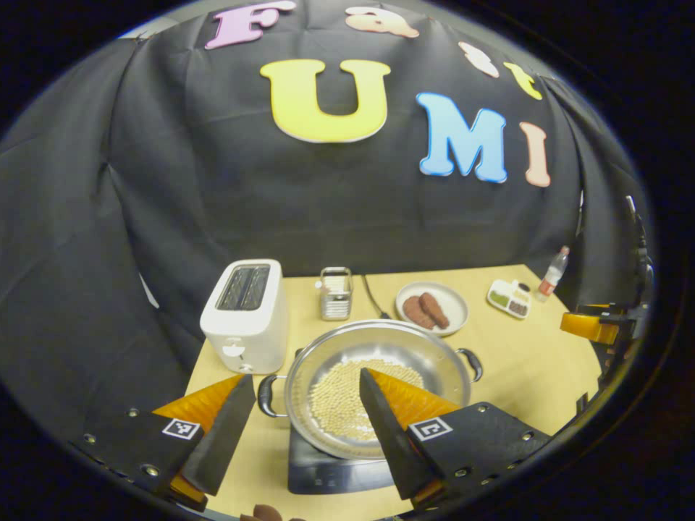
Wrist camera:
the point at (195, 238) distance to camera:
584 millimeters
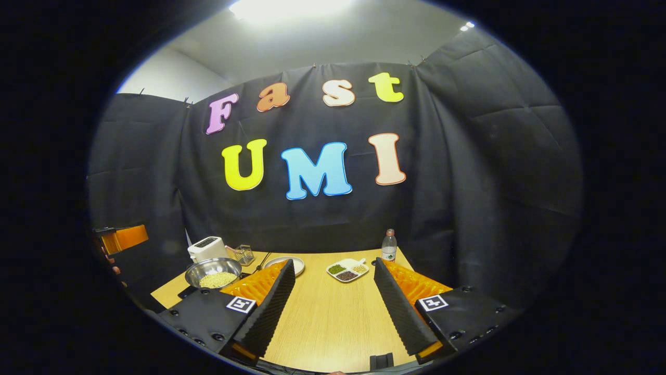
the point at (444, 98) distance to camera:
663 millimeters
